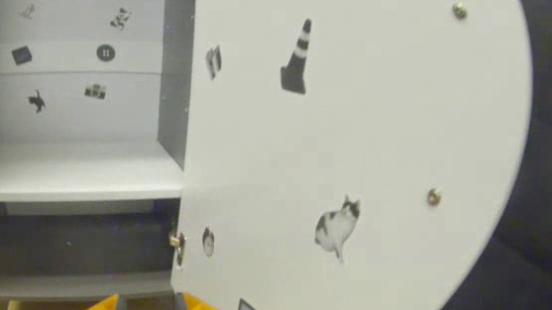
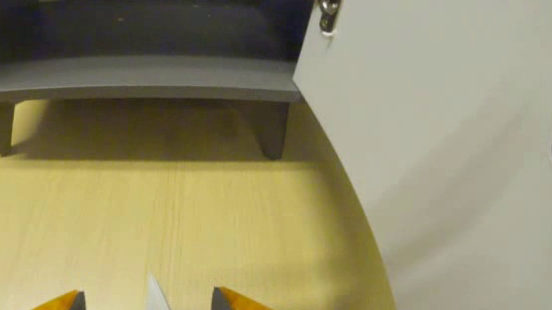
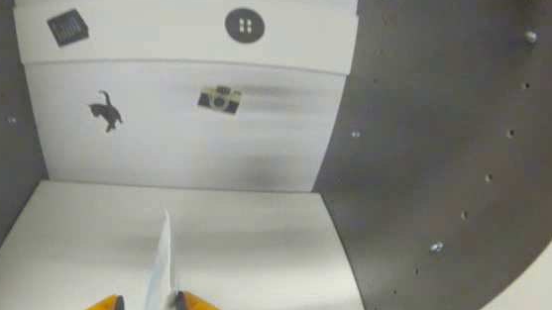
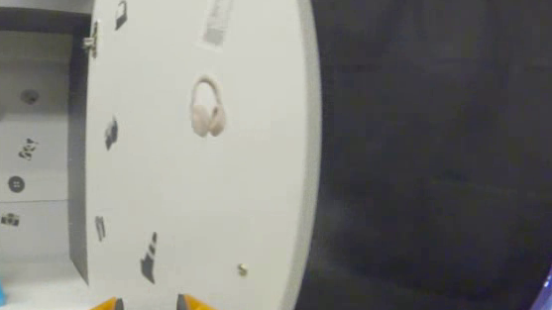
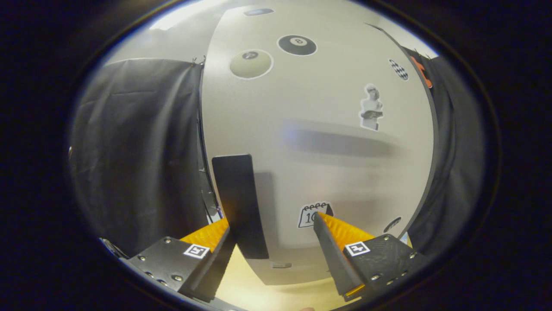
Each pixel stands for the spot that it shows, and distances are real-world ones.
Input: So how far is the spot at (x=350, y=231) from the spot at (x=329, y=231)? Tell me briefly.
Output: roughly 1.9 cm
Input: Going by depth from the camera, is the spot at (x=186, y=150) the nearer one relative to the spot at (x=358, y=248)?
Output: no
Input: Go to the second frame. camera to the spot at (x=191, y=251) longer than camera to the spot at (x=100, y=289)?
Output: yes
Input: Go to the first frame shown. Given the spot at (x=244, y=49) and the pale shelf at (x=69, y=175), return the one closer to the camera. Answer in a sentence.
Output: It's the spot at (x=244, y=49).
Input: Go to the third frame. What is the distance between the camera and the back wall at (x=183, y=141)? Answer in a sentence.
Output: The camera is 35.0 cm from the back wall at (x=183, y=141).
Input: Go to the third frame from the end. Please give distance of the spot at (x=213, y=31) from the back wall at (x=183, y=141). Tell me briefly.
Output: Best guess: 14.2 cm.
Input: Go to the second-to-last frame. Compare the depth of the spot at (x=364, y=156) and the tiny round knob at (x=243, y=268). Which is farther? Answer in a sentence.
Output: The more distant is the spot at (x=364, y=156).
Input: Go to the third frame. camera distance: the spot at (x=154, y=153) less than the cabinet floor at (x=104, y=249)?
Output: no
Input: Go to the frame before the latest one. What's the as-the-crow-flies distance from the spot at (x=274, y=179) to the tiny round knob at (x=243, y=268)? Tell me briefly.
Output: Approximately 7.0 cm.
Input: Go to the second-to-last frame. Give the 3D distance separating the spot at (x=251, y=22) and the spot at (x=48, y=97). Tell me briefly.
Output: ~61.7 cm
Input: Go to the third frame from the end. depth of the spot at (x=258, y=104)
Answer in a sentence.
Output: It's about 34.5 cm away.
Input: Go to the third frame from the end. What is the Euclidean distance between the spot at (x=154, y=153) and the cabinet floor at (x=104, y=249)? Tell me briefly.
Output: roughly 14.6 cm
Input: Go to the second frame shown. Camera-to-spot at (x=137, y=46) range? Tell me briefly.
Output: Estimated at 29.3 cm.
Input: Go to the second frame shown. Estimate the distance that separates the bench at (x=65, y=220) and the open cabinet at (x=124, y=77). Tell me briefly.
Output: ~16.4 cm
